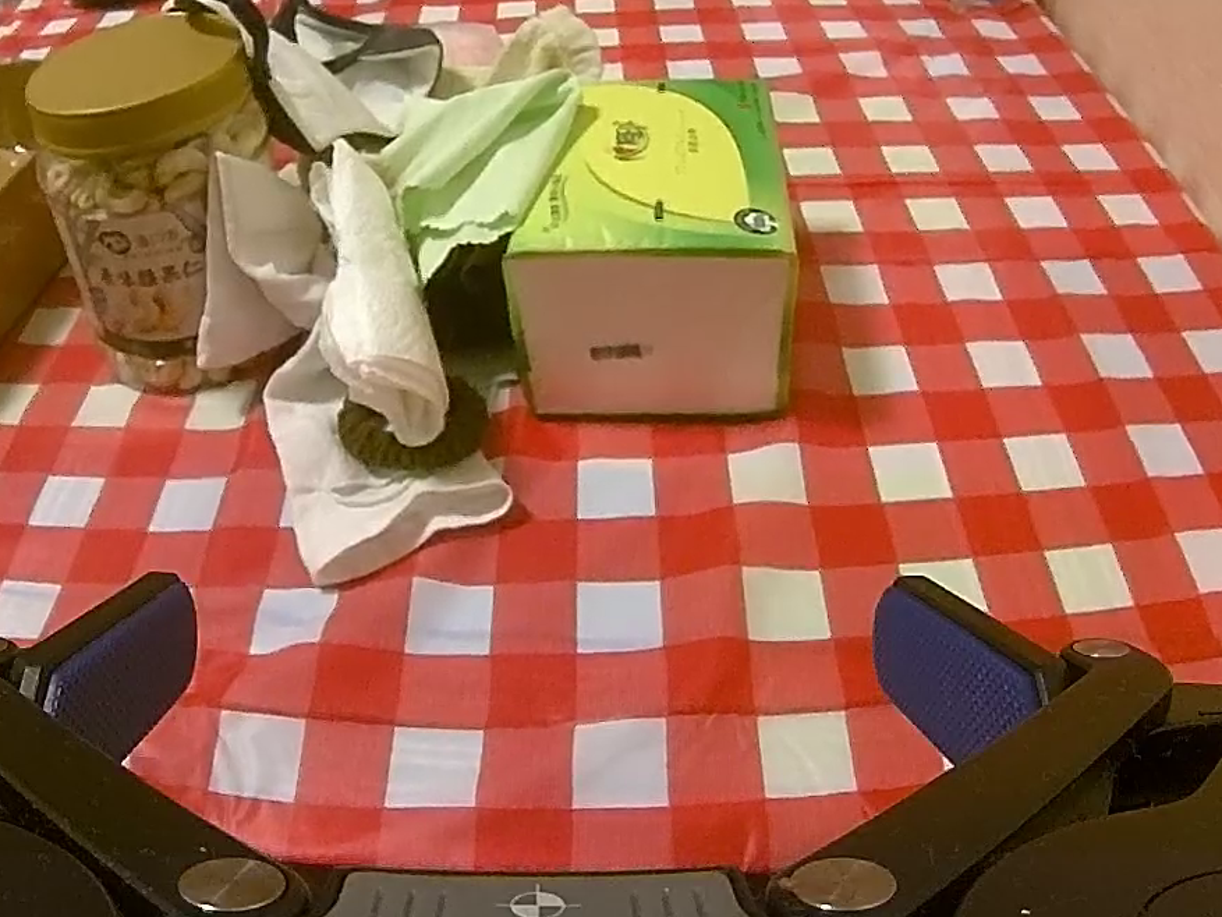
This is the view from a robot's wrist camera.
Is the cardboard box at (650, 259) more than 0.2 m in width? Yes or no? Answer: no
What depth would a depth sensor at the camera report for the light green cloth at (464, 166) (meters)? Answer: about 0.393 m
